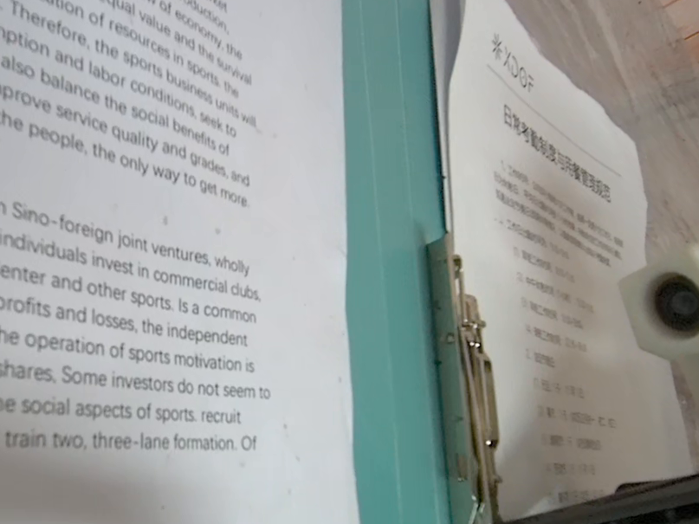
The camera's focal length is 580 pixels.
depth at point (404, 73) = 8.9 inches.
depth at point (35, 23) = 4.3 inches.
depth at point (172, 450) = 4.3 inches.
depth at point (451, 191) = 8.9 inches.
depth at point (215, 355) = 4.9 inches.
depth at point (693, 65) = 27.6 inches.
